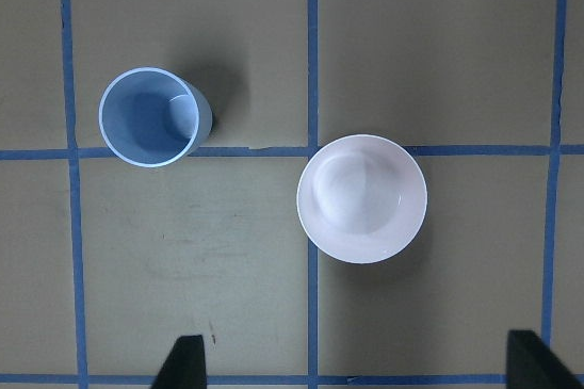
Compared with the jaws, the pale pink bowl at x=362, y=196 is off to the right.
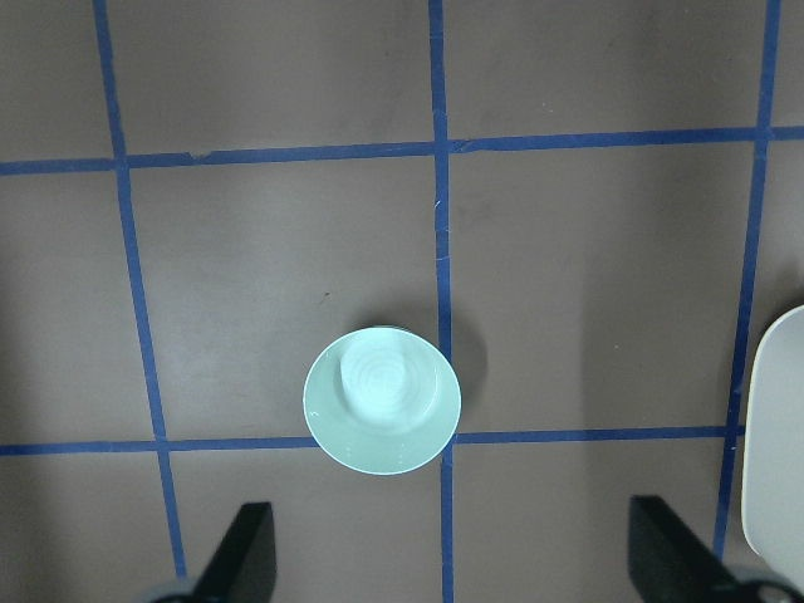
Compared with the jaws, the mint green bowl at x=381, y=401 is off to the left.
